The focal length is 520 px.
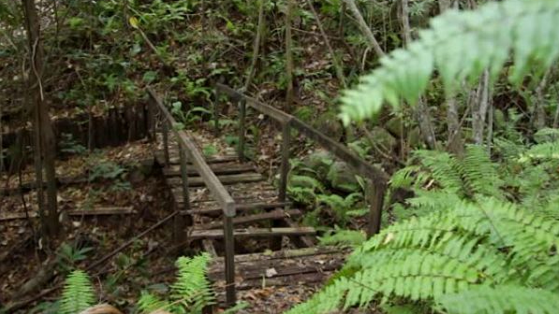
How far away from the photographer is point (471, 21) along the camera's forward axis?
0.77 m

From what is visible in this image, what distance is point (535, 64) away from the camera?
2.06 meters

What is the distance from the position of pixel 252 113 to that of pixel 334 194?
3366 millimetres

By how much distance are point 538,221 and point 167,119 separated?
5603 millimetres

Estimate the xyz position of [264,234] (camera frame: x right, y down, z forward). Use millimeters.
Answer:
(-154, 791, 5302)

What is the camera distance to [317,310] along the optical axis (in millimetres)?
2062

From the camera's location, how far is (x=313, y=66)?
10.5 metres

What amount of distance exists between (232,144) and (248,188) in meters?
2.11

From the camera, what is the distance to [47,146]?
6156 mm

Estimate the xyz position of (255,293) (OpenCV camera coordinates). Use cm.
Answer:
(-19, 109, 411)

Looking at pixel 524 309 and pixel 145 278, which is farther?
pixel 145 278

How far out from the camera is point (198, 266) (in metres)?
3.18

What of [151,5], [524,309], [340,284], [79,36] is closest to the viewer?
[524,309]

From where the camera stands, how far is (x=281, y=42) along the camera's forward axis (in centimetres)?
1081

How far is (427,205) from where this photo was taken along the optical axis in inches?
131

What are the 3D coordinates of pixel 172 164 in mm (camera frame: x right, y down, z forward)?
(-1595, 119, 7741)

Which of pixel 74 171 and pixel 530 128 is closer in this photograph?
pixel 530 128

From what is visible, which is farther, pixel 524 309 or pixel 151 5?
pixel 151 5

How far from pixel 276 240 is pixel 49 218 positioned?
2.99 meters

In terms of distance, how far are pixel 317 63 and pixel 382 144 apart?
3.37 meters

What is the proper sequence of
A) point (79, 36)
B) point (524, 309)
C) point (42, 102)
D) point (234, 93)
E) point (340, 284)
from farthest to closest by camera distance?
point (79, 36)
point (234, 93)
point (42, 102)
point (340, 284)
point (524, 309)

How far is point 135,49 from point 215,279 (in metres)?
7.30

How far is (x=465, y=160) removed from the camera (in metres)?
3.65
